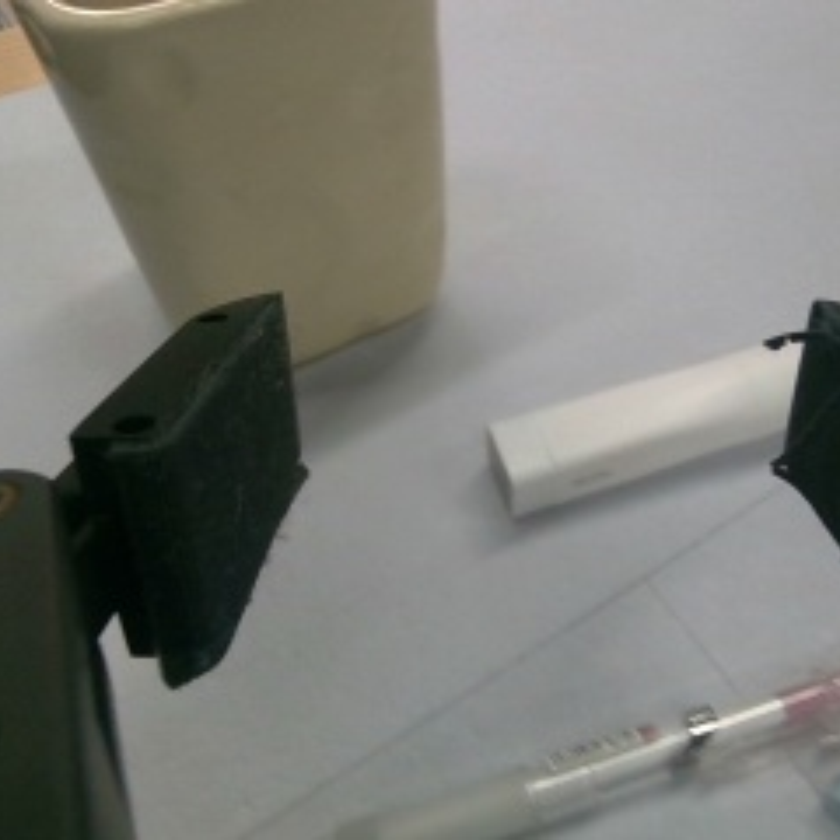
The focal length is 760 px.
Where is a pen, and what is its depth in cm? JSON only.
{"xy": [680, 736], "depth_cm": 16.3}
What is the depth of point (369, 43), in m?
0.156
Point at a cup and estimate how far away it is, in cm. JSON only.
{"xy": [281, 159], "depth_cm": 16.5}
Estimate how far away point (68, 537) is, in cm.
7.2
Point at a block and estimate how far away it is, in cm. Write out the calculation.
Pixel: (635, 428)
Edges: (638, 378), (666, 468)
Span in the image = √((666 - 638)² + (468 - 378)²) = 94 px
Real span ≈ 2.4 cm
Depth = focal length · real span / span in the image = 760 · 2.4 / 94 = 19.4 cm
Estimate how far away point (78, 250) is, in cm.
24.8
